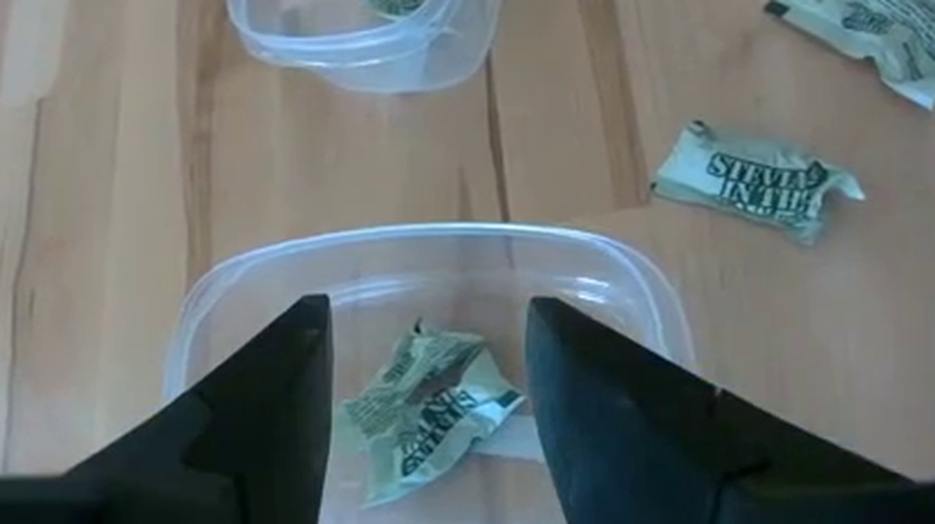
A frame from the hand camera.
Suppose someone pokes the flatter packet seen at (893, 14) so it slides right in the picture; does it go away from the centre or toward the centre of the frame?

Away from the centre

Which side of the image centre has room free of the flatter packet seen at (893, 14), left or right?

Left

